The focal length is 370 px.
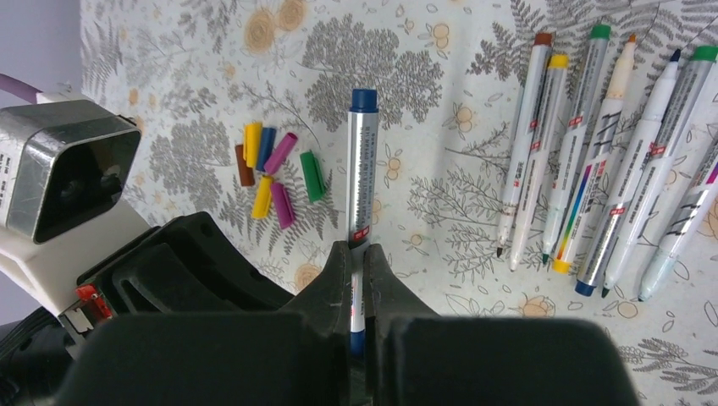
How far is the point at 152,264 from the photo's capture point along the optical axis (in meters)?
0.135

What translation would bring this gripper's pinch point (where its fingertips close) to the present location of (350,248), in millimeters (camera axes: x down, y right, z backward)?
(-3, -4, 15)

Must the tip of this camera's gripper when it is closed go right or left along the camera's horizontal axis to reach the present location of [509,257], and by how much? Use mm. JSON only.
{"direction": "right", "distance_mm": 95}

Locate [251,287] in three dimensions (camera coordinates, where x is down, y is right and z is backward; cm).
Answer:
(3.7, -5.1, -16.9)

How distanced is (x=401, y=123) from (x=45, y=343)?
234 mm

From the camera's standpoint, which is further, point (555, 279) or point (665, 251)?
point (555, 279)

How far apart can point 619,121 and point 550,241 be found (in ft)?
0.248

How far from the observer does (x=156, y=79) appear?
1.413 feet

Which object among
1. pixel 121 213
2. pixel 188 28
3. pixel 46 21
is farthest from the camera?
pixel 46 21

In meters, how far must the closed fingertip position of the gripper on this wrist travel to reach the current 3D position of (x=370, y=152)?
0.043

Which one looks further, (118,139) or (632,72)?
(632,72)

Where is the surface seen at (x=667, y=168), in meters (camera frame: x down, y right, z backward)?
(-0.019, 0.154, -0.183)

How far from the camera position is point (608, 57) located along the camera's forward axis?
0.199 metres

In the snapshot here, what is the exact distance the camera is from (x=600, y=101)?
20.2 cm

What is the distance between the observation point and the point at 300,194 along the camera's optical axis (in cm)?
32.5

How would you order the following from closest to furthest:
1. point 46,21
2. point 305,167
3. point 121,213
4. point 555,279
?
point 121,213
point 555,279
point 305,167
point 46,21

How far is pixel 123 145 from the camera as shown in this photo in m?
0.144

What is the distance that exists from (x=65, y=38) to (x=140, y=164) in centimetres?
28.0

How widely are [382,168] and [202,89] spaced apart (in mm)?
233

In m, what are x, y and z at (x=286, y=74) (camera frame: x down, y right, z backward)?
(-0.118, -0.067, -0.322)

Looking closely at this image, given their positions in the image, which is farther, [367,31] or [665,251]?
[367,31]

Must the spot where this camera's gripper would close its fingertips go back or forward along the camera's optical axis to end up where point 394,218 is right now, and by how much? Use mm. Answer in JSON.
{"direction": "forward", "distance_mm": 128}

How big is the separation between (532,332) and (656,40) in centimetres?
22.9

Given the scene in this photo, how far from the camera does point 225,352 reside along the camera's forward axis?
3.2cm

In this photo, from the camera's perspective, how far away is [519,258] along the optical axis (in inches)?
8.89

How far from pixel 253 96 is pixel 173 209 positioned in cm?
18.4

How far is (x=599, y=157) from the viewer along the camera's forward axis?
197mm
